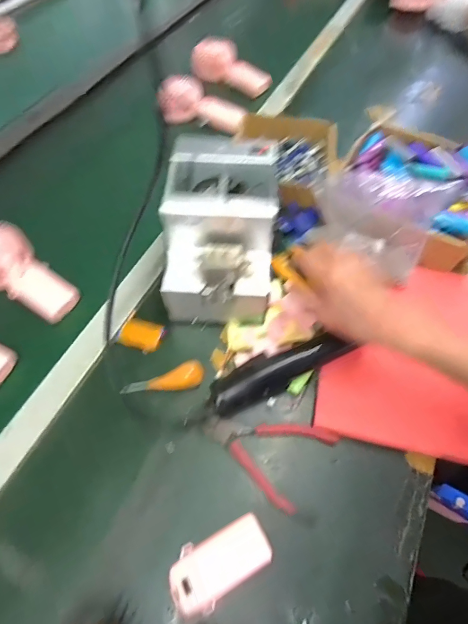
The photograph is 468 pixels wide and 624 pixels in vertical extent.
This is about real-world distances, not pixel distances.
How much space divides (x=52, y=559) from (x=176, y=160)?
42.9 centimetres

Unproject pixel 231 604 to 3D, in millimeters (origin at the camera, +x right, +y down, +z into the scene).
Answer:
(-2, 269, 328)

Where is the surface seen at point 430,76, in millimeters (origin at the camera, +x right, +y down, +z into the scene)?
(431, -515, 781)

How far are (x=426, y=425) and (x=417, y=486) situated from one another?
0.230 feet

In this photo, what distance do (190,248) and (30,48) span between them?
0.843 m

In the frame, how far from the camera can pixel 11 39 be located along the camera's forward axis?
2.701 feet

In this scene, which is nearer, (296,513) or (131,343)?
(296,513)

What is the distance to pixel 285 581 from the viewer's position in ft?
1.110

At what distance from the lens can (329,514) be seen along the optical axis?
0.367 meters

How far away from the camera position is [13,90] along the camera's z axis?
2.853ft

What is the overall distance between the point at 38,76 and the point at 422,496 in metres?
1.164

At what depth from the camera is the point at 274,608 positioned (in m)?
0.329

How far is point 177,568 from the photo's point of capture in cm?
33.1

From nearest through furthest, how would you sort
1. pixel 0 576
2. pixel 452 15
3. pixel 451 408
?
1. pixel 0 576
2. pixel 451 408
3. pixel 452 15

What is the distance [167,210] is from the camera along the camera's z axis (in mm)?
379

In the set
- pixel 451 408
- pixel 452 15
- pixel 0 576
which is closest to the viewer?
pixel 0 576

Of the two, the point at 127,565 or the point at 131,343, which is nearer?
the point at 127,565

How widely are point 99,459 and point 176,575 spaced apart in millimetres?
134

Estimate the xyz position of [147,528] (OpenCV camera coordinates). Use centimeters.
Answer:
(-8.8, 21.8, 36.0)

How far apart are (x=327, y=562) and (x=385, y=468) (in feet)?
0.377

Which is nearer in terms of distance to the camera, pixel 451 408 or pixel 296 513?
pixel 296 513

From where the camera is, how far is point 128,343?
1.461 feet

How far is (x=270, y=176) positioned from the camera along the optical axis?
0.415 metres
